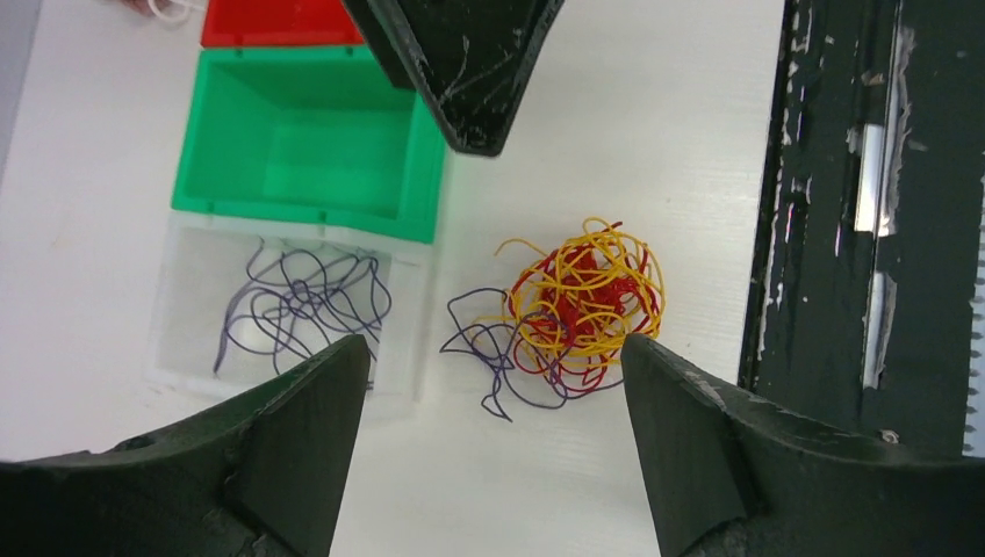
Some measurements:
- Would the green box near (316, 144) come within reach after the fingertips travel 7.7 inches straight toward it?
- no
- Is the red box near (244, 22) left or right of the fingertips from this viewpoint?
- left
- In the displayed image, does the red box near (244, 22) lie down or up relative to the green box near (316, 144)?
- up
